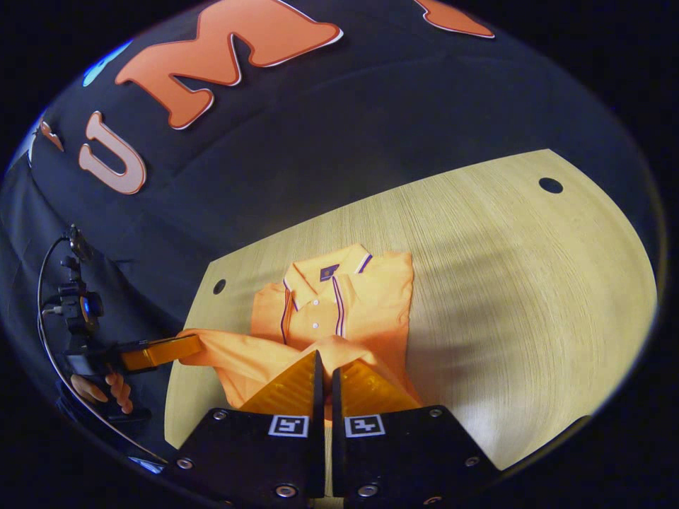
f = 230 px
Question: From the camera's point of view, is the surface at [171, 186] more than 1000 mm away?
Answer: no

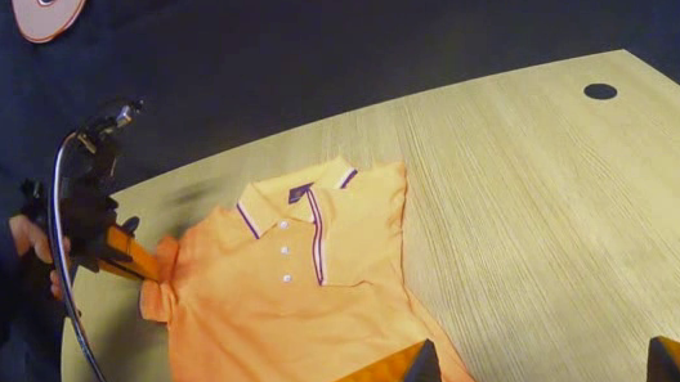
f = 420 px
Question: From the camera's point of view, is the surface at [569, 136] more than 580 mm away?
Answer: no

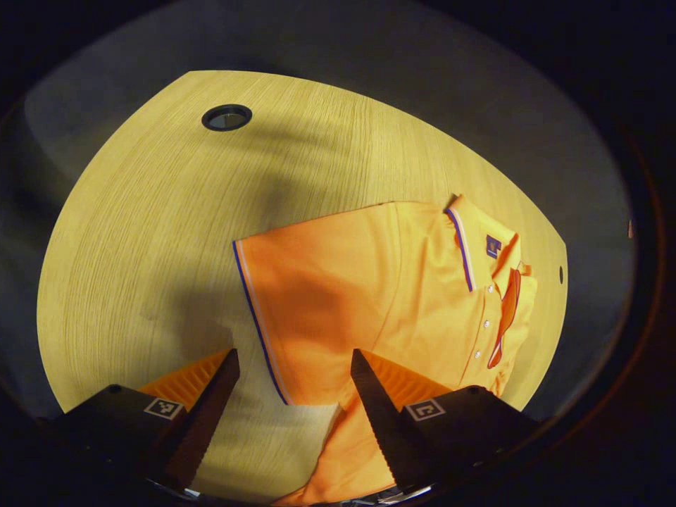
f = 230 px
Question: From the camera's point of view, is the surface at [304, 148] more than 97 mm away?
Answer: yes

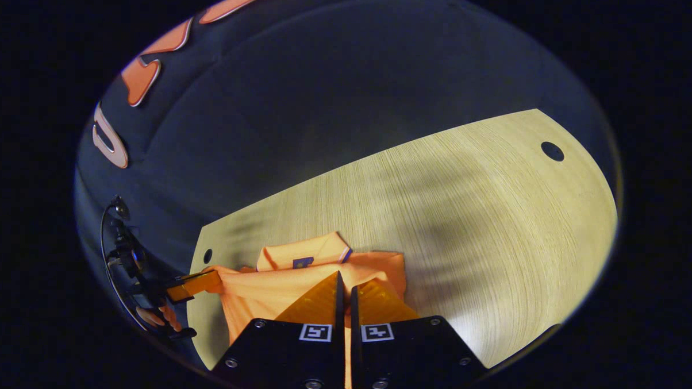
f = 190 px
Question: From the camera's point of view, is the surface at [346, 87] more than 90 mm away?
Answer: yes

